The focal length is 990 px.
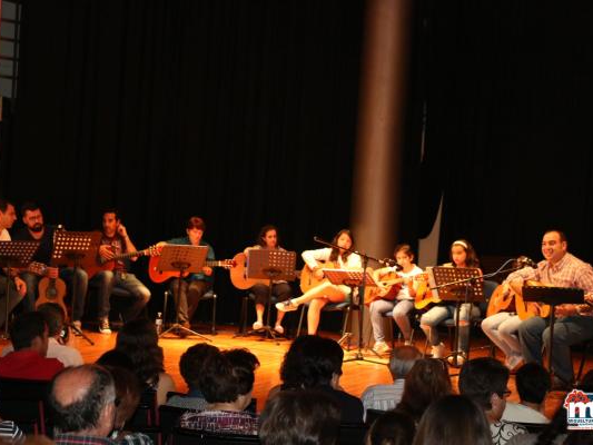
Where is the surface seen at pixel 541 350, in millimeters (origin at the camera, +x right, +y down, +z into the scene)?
(1947, 1022, 7938)

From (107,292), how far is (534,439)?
7350mm

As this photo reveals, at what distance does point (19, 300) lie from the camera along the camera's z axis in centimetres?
907

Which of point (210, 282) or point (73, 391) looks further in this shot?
point (210, 282)

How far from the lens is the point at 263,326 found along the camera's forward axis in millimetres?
10379

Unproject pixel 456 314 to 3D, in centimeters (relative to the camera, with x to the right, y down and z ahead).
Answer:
(137, 78, 852)

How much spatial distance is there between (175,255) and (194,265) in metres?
0.24

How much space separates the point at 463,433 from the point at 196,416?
1.22m

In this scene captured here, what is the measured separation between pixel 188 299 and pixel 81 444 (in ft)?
25.5

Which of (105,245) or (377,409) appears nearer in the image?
(377,409)

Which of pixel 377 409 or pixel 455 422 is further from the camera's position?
pixel 377 409

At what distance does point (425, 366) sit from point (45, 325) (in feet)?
6.02

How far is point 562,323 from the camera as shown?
7756 mm

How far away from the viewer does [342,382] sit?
7.60 m

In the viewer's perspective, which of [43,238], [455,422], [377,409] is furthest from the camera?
[43,238]

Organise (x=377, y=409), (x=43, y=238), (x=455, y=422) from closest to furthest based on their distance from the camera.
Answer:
(x=455, y=422), (x=377, y=409), (x=43, y=238)

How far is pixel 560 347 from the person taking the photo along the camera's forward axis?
767 centimetres

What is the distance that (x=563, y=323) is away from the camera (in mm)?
7749

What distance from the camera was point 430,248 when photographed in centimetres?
1169

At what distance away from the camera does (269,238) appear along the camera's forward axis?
34.2 ft

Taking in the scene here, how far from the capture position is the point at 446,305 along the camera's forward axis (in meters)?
9.22

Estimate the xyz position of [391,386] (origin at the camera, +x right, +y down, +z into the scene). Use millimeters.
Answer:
(425, 738, 4479)

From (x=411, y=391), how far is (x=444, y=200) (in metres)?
7.56
